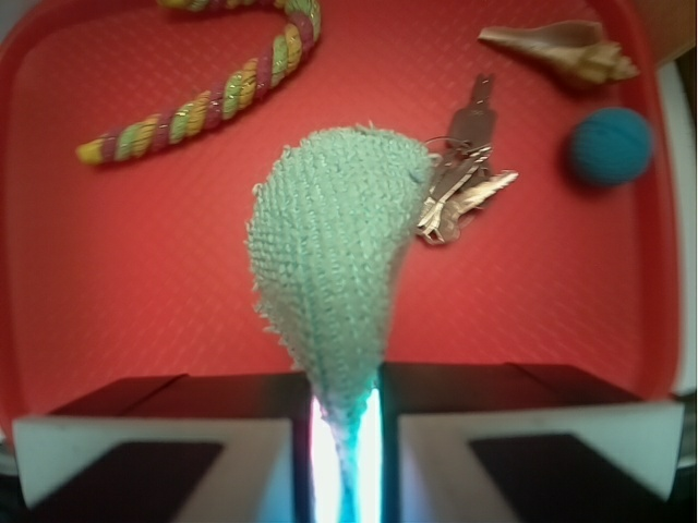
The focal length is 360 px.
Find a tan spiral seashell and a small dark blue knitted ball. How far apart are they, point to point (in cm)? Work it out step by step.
Tan spiral seashell: at (561, 51), depth ~ 19.0 cm
Small dark blue knitted ball: at (609, 145), depth ~ 17.4 cm
Offset in the image plane ~ 6.1 cm
Depth offset = 19.0 - 17.4 = 1.6 cm
Straight-line distance = sqrt(offset in the image plane**2 + depth offset**2) = sqrt(6.1**2 + 1.6**2) = 6.3 cm
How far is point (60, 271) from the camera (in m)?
0.202
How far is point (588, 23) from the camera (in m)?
0.188
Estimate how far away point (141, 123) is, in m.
0.196
